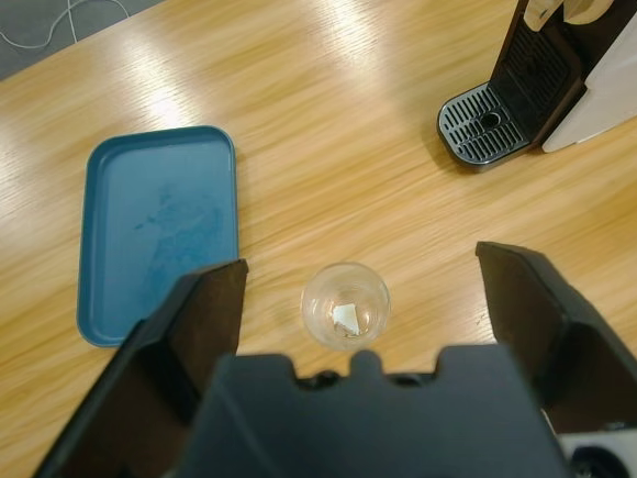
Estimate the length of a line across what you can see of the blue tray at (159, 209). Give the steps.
Actual size: about 17.1 cm
Edges: (82, 236), (236, 236)
Size in the image = 236 - 82 = 154 px
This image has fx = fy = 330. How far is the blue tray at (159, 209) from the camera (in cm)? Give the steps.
Depth = focal length * actual size / size in the image = 330 * 17.1 / 154 = 36.6 cm
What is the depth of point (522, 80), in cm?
30.5
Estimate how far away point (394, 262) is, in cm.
34.6
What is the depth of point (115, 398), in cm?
6.3
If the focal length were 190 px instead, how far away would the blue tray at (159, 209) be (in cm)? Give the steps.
Depth = focal length * actual size / size in the image = 190 * 17.1 / 154 = 21.1 cm
